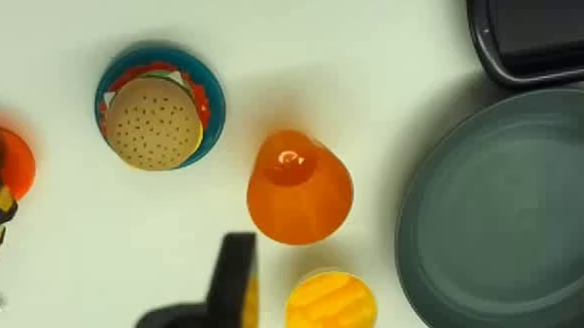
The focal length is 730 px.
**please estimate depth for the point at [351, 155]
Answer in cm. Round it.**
61 cm.

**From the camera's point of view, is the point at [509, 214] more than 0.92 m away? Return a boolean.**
False

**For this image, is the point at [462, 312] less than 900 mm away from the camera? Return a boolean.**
True

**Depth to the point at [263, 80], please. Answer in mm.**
576 mm.

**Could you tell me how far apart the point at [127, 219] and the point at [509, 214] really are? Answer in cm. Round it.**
33 cm.

